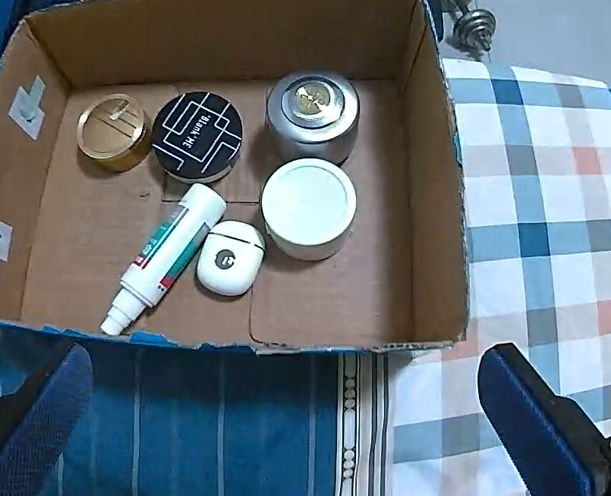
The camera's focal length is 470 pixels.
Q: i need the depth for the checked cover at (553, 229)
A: 38.4 cm
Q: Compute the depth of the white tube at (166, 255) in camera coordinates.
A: 35.6 cm
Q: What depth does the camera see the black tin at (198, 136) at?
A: 39.0 cm
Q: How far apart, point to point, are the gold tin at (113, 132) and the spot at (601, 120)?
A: 48.4 cm
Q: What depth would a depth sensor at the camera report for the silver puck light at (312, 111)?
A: 35.8 cm
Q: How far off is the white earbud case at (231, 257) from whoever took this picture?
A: 36.5 cm
